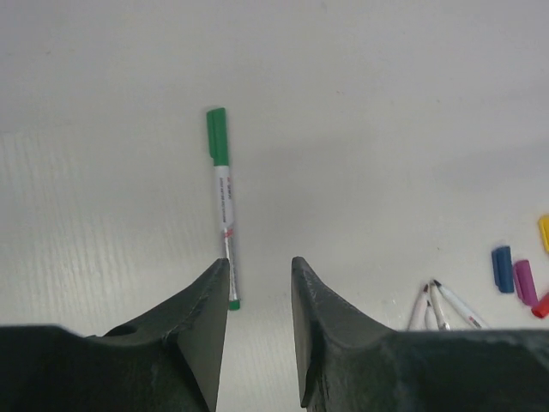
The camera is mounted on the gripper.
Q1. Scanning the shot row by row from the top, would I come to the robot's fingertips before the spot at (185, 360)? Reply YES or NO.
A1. YES

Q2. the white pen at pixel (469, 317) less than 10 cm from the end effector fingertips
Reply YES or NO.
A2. NO

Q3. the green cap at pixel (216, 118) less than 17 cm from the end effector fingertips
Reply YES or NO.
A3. YES

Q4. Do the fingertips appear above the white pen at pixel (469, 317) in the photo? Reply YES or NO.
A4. YES

